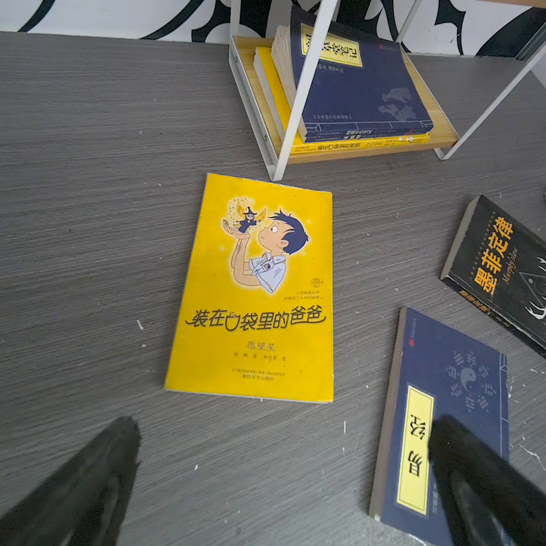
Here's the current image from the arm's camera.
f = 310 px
Q: Which way in the image should the yellow book located at (254, 346) be dragged so it ends up nearer the navy book located at (448, 374), right or left?
A: Right
Q: Tapping the yellow book located at (254, 346) on its right side as the camera sees it: will that move the yellow book located at (254, 346) away from the black book located at (506, 270)?
A: Yes
Q: Holding the black book located at (506, 270) still, which way must the gripper be shifted, right or left as the camera sees it, to end up at the black book located at (506, 270)?
A: Right
